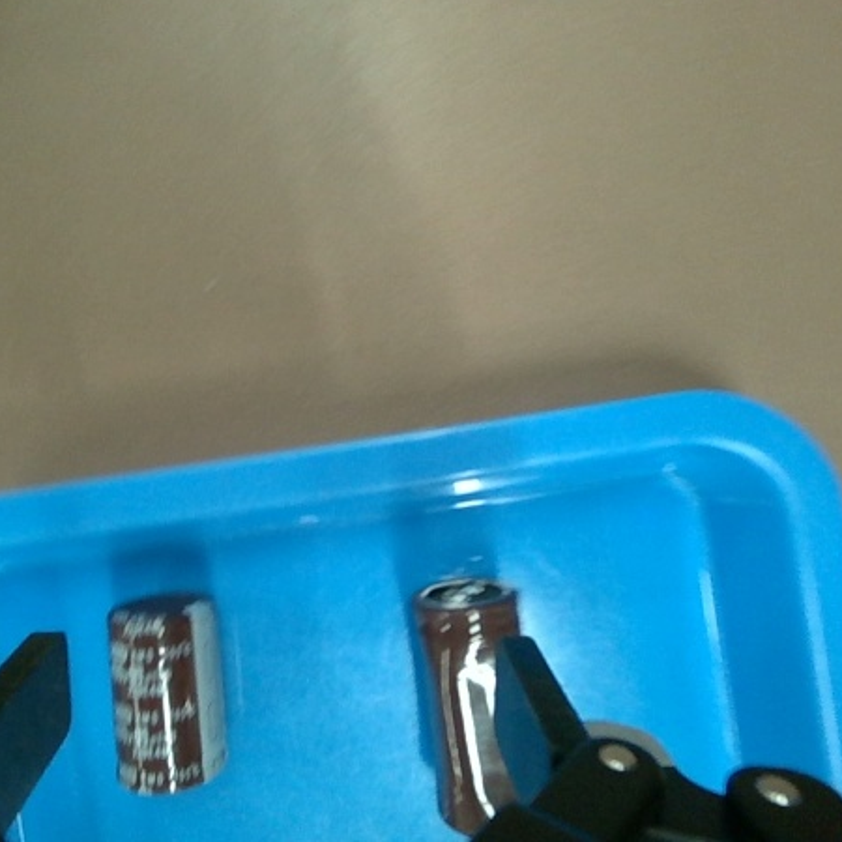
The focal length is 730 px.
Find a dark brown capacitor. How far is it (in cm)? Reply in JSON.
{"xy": [165, 665], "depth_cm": 18.9}
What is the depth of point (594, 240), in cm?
21.3
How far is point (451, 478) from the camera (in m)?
0.18
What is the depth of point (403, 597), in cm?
21.4
